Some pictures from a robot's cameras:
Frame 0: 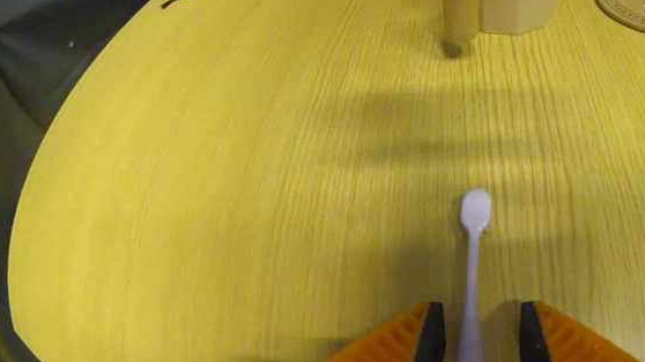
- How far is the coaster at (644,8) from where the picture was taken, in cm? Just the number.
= 16.9
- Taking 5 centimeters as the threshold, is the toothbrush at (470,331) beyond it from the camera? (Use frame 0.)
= yes
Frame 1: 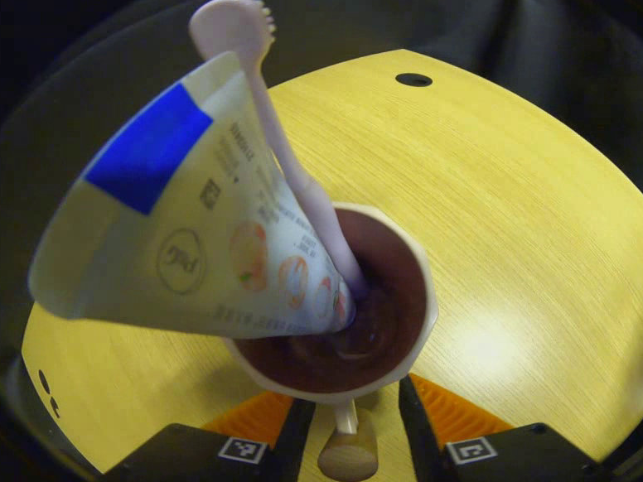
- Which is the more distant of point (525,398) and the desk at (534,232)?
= desk at (534,232)
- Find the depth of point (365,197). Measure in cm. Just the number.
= 21.8
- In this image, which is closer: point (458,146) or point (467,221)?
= point (467,221)
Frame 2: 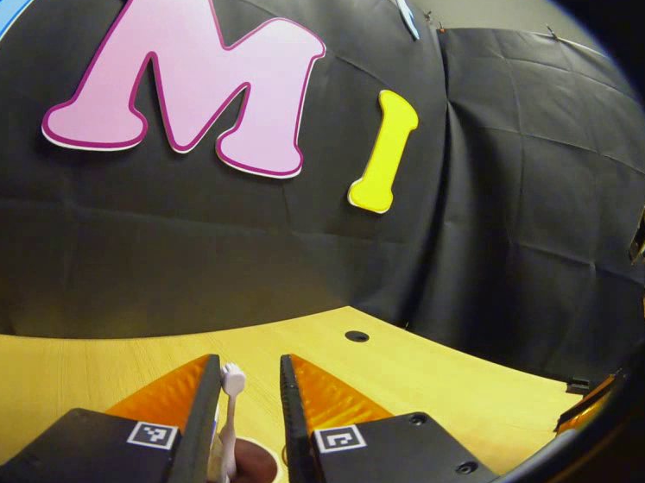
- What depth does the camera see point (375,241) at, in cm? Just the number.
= 61.6
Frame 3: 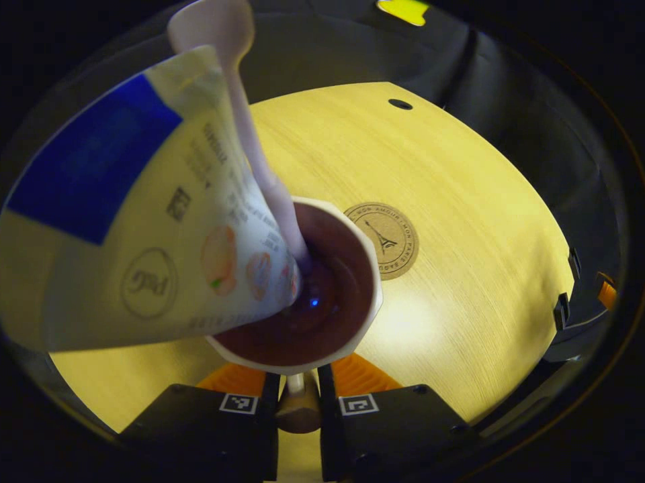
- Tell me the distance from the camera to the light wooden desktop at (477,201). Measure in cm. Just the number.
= 26.3
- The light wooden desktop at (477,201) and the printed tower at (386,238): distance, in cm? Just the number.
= 18.7
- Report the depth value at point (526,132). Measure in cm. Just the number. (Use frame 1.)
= 23.3
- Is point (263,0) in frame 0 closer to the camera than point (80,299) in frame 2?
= no
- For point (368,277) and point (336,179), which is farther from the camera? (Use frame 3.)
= point (336,179)
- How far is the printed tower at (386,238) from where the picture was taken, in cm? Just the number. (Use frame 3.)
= 22.5
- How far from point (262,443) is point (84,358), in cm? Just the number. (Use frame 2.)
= 26.4
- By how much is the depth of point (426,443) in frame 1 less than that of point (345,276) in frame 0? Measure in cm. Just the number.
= 10.2
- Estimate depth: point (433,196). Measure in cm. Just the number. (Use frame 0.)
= 16.3
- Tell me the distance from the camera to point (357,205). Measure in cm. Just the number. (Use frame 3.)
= 23.7
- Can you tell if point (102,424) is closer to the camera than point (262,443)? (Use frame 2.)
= yes
